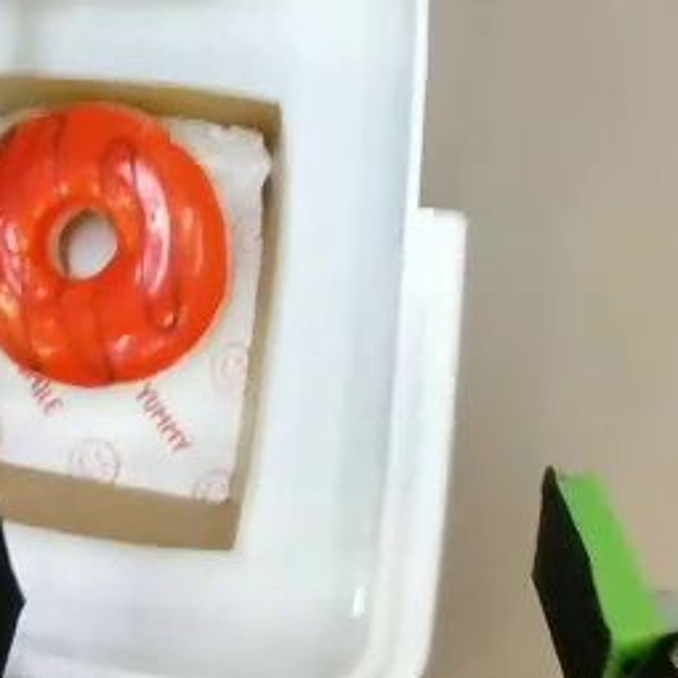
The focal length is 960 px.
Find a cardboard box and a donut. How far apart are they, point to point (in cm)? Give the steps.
Cardboard box: at (35, 498), depth: about 31.5 cm
Donut: at (107, 328), depth: about 29.9 cm
Gap across the image: about 6.6 cm
Depth gap = 31.5 - 29.9 = 1.6 cm
Distance = sqrt(gap across the image^2 + depth gap^2) = sqrt(6.6^2 + 1.6^2) = 6.8 cm
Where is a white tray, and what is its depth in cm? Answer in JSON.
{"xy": [291, 639], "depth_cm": 30.8}
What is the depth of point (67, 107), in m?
0.318
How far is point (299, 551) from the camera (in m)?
0.311
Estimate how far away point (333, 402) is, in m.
0.314
